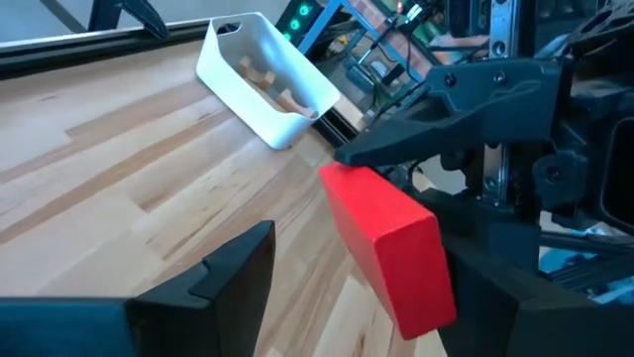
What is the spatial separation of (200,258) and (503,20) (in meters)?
0.313

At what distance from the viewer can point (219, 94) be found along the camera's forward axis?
0.472 metres

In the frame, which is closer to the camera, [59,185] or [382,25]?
[59,185]

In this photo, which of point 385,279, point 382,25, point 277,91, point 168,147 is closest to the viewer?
point 385,279

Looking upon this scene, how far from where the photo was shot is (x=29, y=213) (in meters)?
0.261

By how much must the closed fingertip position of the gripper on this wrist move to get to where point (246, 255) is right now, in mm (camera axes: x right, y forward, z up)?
(-28, -33, 1)

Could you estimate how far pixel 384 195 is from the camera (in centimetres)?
9.1

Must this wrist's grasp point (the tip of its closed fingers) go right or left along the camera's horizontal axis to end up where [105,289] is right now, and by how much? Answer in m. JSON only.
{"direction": "left", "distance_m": 0.187}

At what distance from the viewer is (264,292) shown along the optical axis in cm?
9.1

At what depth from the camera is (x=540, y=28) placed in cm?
13.9

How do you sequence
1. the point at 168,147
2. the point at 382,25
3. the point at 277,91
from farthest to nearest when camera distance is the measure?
1. the point at 382,25
2. the point at 277,91
3. the point at 168,147

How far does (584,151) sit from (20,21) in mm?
2005

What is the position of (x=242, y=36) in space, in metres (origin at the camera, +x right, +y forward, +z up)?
(-0.126, 0.523, 0.237)

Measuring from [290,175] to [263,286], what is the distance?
39.5 cm

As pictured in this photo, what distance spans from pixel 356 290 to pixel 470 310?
14.62 inches

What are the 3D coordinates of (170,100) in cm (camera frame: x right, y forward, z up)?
(-19.5, 42.0, 10.6)

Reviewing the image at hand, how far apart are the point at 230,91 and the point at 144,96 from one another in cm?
11.3

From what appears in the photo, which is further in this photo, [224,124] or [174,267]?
[224,124]

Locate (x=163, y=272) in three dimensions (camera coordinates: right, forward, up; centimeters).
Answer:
(-14.5, 29.8, -8.5)

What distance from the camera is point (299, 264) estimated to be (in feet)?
1.301

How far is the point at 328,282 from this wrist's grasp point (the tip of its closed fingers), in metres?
0.317

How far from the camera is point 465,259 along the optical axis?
3.05 inches

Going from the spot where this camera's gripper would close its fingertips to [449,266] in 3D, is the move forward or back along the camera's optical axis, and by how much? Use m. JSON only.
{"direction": "back", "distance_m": 0.028}

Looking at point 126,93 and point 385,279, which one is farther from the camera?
point 126,93

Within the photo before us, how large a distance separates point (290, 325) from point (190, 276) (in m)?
0.309

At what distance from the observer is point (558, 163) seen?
123 mm

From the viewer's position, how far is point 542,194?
5.14 inches
